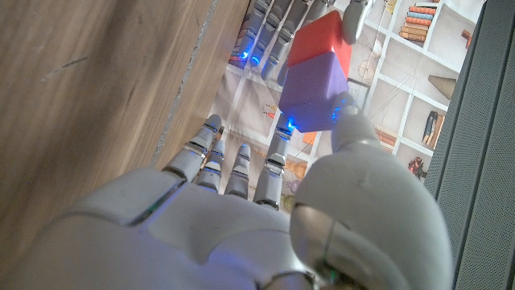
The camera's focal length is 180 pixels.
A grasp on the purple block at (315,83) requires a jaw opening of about 51 millimetres.
